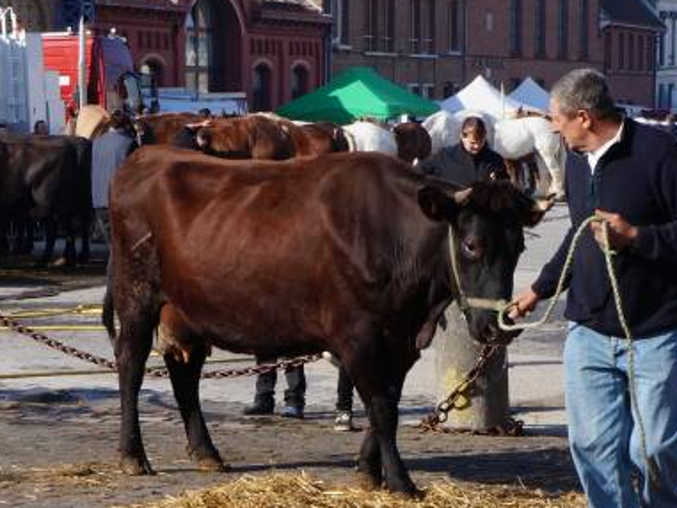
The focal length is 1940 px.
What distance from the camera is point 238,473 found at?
34.7 feet

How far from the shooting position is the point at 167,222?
10.5m

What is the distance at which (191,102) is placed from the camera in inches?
1598

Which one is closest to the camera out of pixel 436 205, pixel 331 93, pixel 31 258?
pixel 436 205

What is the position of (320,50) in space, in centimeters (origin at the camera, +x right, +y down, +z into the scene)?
(-51, -578, 5507)

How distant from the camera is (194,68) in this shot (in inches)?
1938

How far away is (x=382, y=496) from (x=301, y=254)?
4.30 ft

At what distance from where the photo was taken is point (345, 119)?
1573 inches

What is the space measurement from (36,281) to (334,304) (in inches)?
557

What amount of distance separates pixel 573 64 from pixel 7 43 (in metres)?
47.8

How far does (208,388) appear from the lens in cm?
1439

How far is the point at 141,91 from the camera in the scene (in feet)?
126

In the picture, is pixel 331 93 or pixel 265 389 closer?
pixel 265 389

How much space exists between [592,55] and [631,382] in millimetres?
73159

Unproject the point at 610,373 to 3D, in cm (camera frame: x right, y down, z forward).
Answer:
(107, 47, 769)

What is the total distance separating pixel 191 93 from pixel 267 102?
10.1 meters

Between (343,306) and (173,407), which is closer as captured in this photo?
(343,306)

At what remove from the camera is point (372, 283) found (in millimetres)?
9691

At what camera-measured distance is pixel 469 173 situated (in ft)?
44.9

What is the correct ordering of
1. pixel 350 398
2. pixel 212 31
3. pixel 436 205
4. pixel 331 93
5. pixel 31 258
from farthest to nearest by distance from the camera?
pixel 212 31, pixel 331 93, pixel 31 258, pixel 350 398, pixel 436 205

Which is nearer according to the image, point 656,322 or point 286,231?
point 656,322

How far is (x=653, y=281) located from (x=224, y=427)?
5.33 metres

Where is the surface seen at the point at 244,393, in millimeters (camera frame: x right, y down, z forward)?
(-685, 1014, 14115)
